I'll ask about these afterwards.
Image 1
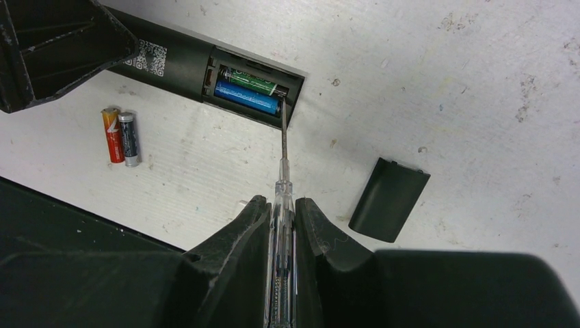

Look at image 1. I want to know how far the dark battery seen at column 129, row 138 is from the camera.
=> 8.9 inches
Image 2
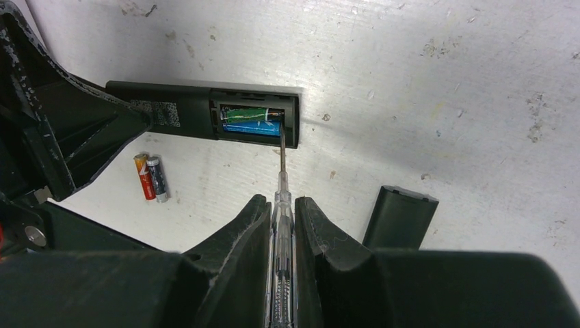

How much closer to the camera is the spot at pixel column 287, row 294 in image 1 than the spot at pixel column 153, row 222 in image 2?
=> 7.5 inches
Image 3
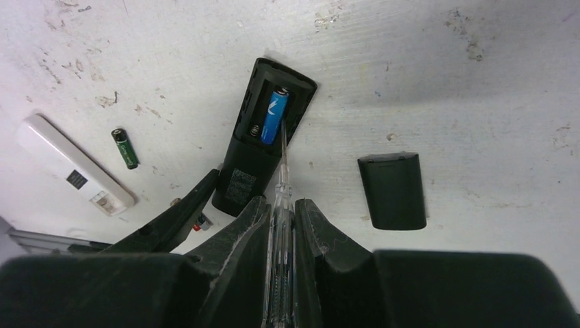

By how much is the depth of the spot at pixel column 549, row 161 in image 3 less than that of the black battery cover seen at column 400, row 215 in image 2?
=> 1.7 inches
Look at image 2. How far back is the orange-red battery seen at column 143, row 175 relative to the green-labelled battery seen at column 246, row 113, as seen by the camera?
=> 2.3 inches
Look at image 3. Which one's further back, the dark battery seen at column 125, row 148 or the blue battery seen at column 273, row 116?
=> the dark battery
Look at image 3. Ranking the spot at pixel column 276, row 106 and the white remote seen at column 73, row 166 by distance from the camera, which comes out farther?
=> the white remote seen at column 73, row 166
